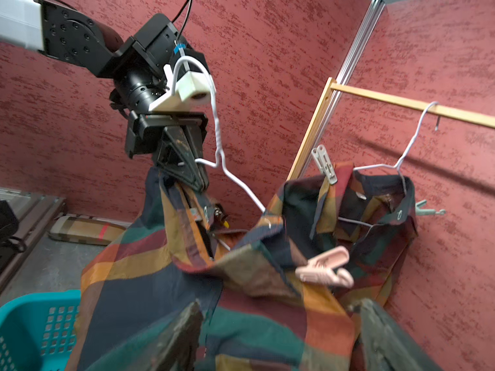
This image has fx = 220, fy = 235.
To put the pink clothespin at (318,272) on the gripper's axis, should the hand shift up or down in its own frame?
down
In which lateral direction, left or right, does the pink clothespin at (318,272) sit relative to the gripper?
right
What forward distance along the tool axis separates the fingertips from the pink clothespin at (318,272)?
about 9 cm
